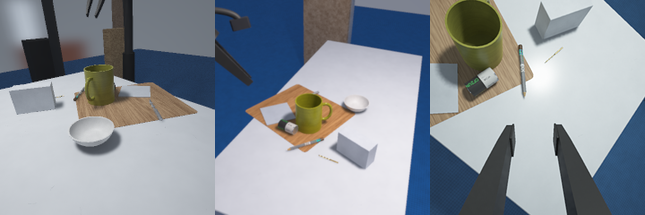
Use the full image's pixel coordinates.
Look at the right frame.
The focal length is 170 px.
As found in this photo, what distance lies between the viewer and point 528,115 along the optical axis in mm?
373

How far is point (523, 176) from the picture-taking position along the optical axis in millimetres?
353

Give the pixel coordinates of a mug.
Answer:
(476, 31)

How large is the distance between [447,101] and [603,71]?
37.5 centimetres

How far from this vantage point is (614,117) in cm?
41.4

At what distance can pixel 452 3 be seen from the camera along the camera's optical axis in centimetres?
37.5

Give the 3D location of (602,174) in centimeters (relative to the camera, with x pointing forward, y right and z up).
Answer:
(116.4, 46.1, -47.5)

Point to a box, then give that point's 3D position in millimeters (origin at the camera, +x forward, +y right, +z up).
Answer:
[562, 13], at (341, 52, 195)

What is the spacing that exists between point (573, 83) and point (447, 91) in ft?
0.929

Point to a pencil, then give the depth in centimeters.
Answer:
(522, 69), 37.5 centimeters

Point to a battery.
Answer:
(481, 81)

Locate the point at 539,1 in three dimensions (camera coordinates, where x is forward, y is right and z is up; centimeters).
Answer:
(41.9, 0.6, 26.9)

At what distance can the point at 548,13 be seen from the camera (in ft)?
1.096

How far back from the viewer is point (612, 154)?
120.0 cm

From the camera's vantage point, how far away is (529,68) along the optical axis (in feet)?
1.273

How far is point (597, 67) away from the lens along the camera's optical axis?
0.425 metres
